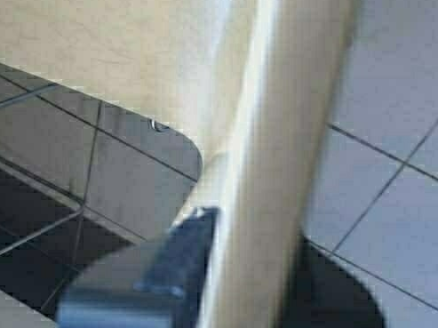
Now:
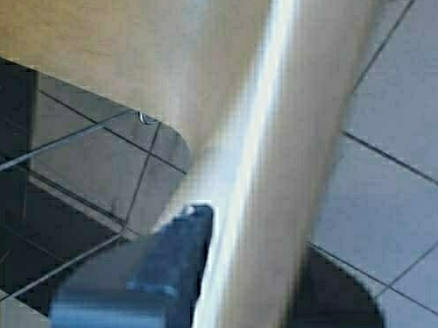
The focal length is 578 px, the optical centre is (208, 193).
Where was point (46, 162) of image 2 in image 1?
[4, 142]
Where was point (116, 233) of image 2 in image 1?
[74, 211]
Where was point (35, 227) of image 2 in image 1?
[1, 210]
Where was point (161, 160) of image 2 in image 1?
[108, 135]
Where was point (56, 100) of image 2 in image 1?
[5, 78]
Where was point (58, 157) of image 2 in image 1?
[14, 137]
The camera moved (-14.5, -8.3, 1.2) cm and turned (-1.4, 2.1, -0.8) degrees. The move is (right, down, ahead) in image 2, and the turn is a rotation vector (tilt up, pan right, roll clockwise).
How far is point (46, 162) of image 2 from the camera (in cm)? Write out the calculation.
In image 1: (4, 142)
Lens distortion: small
Corrected for the turn = (4, 142) rotated by (1.4, -2.1, 0.8) degrees = (-20, 124)
Disparity in x = -20 - 46 = -66 px
Pixels from centre = -20 - 208 = -228 px
Depth = (focal length * move right - pixels from centre * move ahead) / disparity = (578 * (-14.5) - (-228) * 1.2) / (-66) = (-8381 - (-273.6)) / (-66) = -8107.4 / (-66) = 122.8 cm
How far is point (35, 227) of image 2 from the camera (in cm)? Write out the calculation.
In image 1: (1, 210)
Lens distortion: small
Corrected for the turn = (1, 210) rotated by (1.4, -2.1, 0.8) degrees = (-23, 193)
Disparity in x = -23 - 35 = -58 px
Pixels from centre = -23 - 208 = -231 px
Depth = (focal length * move right - pixels from centre * move ahead) / disparity = (578 * (-14.5) - (-231) * 1.2) / (-58) = (-8381 - (-277.2)) / (-58) = -8103.8 / (-58) = 139.7 cm
